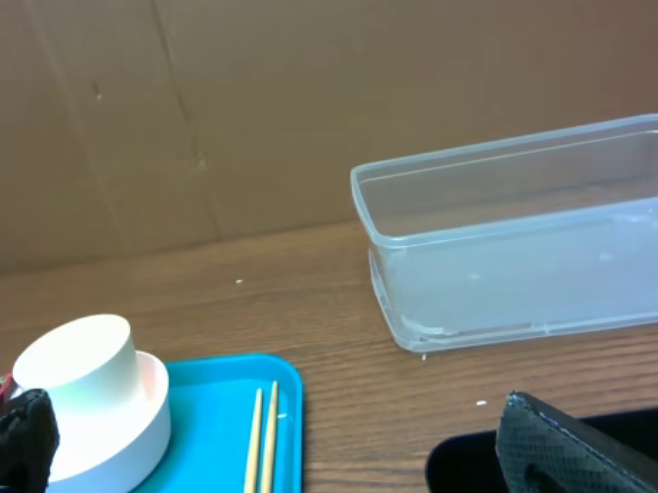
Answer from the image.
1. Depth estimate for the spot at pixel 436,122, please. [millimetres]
585 millimetres
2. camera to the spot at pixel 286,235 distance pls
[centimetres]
63.2 centimetres
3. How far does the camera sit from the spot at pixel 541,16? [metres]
0.537 metres
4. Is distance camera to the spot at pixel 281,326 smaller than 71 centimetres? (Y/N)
Y
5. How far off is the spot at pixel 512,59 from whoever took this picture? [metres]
0.556 metres
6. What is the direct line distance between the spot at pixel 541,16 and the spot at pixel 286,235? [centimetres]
38.7 centimetres
